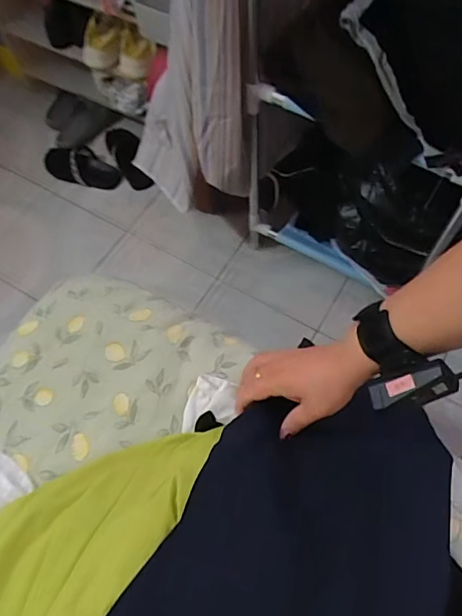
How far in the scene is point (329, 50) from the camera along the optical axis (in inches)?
28.09

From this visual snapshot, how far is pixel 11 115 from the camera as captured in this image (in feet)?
4.461

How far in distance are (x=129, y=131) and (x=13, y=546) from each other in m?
1.131

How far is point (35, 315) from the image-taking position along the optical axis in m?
0.587

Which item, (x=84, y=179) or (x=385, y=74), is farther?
(x=84, y=179)

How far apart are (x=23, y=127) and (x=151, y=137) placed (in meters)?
0.540

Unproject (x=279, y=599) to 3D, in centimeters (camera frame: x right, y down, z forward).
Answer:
(4.4, 26.5, 43.0)

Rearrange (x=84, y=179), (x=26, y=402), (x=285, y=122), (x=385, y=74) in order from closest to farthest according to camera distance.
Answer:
(x=26, y=402) → (x=385, y=74) → (x=285, y=122) → (x=84, y=179)

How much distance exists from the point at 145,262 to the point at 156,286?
71 mm

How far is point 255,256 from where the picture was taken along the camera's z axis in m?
1.240

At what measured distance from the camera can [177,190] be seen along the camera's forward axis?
106.6 centimetres

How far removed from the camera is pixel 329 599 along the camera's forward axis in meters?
0.430

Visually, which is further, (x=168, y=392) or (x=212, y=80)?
(x=212, y=80)

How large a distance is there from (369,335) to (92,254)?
96.0 centimetres

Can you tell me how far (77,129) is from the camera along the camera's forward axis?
51.72 inches

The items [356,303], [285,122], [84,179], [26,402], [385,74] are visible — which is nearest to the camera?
[26,402]

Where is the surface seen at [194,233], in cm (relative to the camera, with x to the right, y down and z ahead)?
(-9.5, -19.6, 123.9)

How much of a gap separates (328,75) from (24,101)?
0.985m

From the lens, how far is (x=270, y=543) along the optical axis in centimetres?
45.6

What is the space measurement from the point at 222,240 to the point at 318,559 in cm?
90.5

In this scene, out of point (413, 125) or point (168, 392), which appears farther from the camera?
point (413, 125)

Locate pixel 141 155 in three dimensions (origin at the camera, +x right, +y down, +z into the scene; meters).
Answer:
(-0.205, -0.349, 1.082)

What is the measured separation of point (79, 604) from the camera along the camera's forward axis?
391 mm
